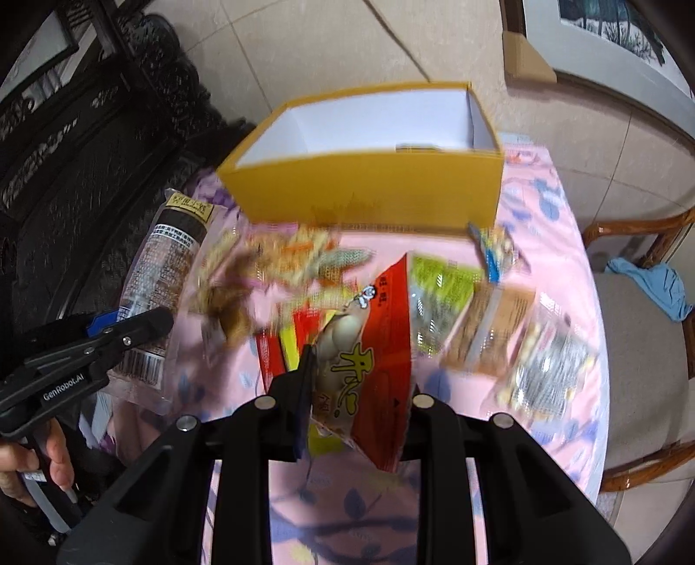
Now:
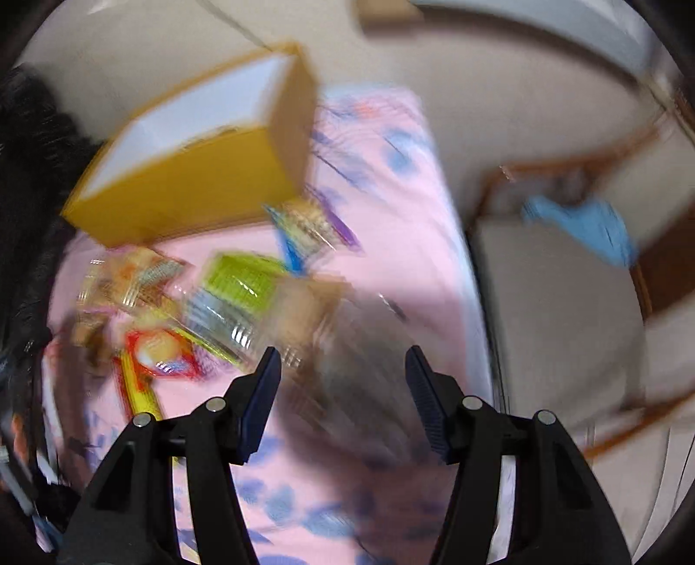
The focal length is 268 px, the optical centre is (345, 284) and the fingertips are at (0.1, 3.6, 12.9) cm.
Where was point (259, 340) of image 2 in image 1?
[467, 329]
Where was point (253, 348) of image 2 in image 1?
[456, 337]
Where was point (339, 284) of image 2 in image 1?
[533, 294]
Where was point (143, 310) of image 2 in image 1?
[319, 289]
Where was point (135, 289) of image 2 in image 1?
[309, 268]
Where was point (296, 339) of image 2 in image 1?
[501, 333]
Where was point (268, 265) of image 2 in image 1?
[459, 271]
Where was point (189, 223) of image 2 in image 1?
[377, 220]
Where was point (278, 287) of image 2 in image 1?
[486, 289]
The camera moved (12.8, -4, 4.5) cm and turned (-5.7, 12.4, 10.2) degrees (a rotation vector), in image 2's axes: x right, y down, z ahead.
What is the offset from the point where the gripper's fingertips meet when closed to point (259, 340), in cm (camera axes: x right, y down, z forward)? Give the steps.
Same point in image 1: (467, 329)
Lens distortion: too large to triangulate
Depth ≈ 19.0 cm
Right of the camera ≈ -6.4 cm
Down from the camera ≈ 4.2 cm
Offset = (right, down, depth) - fingertips = (-6.4, 4.2, 19.0) - (0.1, 3.6, 12.9) = (-6.5, 0.6, 6.1) cm
Is that point where the fingertips would close? no
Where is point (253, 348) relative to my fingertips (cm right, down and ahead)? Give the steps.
Same point in image 1: (456, 337)
Lens distortion: too large to triangulate
Depth ≈ 19.7 cm
Right of the camera ≈ -7.2 cm
Down from the camera ≈ 5.0 cm
Offset = (right, down, depth) - fingertips = (-7.2, 5.0, 19.7) - (0.1, 3.6, 12.9) = (-7.3, 1.4, 6.8) cm
Is that point where the fingertips would close? no
